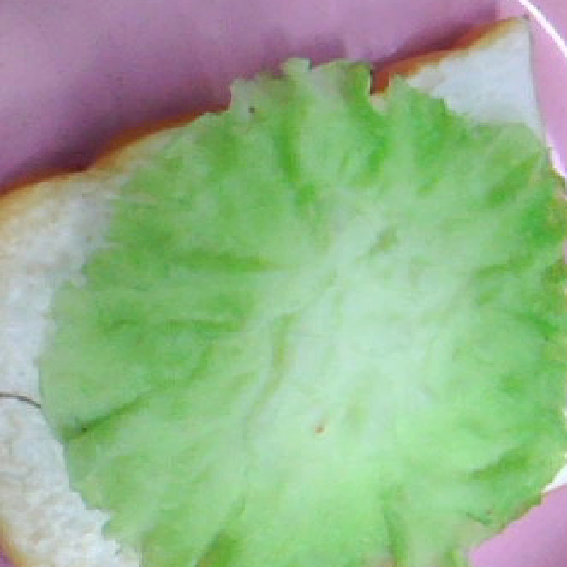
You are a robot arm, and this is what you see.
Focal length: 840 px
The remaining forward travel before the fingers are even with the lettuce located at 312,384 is 5 cm.
